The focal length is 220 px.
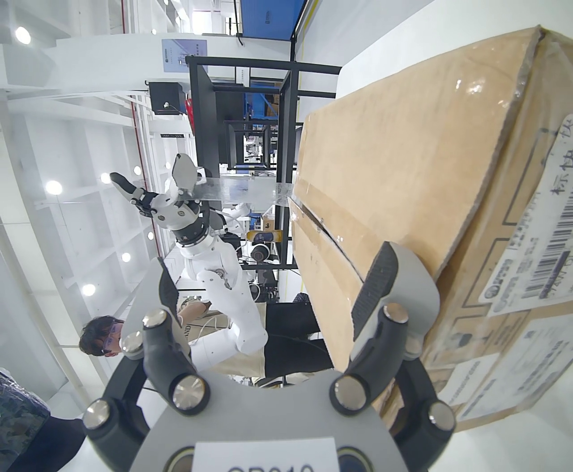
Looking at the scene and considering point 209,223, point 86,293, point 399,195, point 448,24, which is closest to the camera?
point 399,195

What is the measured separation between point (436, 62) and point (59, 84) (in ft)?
16.12

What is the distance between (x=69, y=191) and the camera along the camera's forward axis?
3286 mm

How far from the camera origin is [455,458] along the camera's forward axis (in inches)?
9.14

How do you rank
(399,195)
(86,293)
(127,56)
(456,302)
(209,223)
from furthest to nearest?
(86,293), (127,56), (209,223), (399,195), (456,302)

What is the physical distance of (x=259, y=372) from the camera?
88.4 cm

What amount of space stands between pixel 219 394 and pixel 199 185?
1.102ft

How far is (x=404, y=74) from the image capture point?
108 mm

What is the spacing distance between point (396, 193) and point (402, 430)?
0.10m

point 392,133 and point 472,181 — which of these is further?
point 392,133

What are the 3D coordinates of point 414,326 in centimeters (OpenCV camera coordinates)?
(4.8, 3.2, 7.7)

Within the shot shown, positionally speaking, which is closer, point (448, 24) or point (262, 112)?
point (448, 24)

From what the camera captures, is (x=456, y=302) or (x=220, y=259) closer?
(x=456, y=302)

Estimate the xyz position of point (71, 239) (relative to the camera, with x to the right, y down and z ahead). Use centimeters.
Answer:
(-343.0, -0.9, 335.0)

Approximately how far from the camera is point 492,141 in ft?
0.22

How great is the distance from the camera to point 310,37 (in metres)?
2.64

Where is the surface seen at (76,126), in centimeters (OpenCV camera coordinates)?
(-347.2, -191.7, 334.4)

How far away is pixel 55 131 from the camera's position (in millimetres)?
3023

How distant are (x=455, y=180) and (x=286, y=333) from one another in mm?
946

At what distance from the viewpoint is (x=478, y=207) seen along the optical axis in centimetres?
7.3

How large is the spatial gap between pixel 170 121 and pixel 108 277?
132.77 inches

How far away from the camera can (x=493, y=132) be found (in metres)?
0.07

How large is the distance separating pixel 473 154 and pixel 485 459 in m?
0.32
